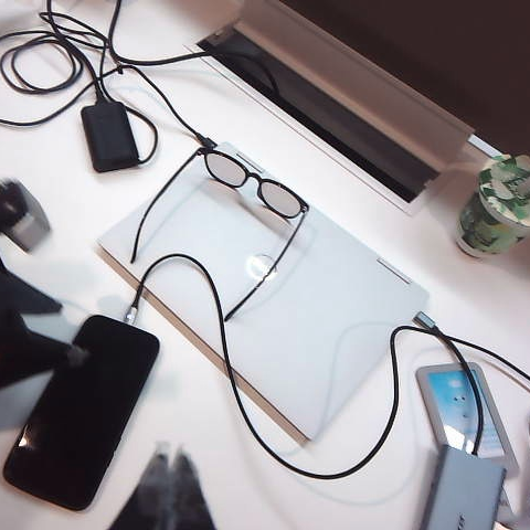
Query: Does the phone @ [60, 457] fit in 0.05m of space side to side?
Result: no
Query: Find the distance between the phone @ [60, 457] and the camera.
Result: The camera is separated from the phone @ [60, 457] by 0.430m.
